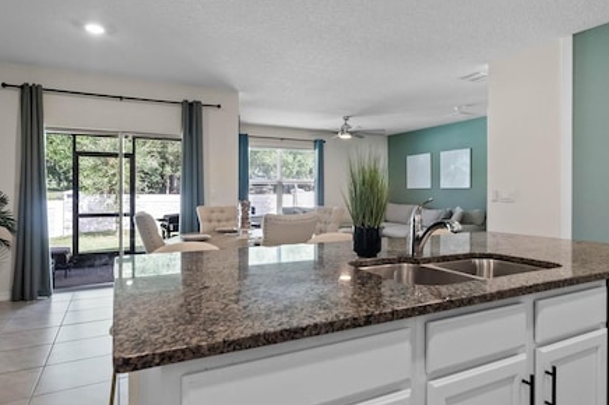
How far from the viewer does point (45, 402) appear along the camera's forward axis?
7.60 feet

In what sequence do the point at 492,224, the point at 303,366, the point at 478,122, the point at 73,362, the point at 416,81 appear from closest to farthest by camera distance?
the point at 303,366 < the point at 73,362 < the point at 492,224 < the point at 416,81 < the point at 478,122

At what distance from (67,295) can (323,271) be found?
4315mm

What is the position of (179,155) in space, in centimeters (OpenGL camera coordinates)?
(-162, 62, -531)

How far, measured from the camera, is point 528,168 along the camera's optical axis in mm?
3652

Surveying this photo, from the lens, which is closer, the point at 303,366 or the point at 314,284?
the point at 303,366

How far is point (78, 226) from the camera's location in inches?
197

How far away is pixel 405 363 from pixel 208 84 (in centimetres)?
479

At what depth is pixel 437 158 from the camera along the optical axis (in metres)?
7.98

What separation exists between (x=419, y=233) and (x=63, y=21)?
329 centimetres

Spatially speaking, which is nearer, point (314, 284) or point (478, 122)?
point (314, 284)

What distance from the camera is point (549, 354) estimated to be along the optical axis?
4.08 feet

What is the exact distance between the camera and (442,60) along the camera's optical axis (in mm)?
4038

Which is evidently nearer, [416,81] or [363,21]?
[363,21]

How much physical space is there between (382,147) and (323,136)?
5.04 feet

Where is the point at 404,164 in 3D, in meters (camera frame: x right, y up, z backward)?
(2.28, 0.87, -8.85)

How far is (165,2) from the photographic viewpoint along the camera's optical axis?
2.91m

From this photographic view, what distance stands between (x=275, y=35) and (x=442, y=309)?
3.09 metres

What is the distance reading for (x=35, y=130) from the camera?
14.7 feet

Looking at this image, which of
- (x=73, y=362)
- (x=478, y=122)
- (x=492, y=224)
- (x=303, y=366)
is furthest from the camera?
(x=478, y=122)

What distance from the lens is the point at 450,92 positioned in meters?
5.29

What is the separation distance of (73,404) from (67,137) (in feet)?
11.5

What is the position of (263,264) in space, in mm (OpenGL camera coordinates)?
(-159, -247, -1589)
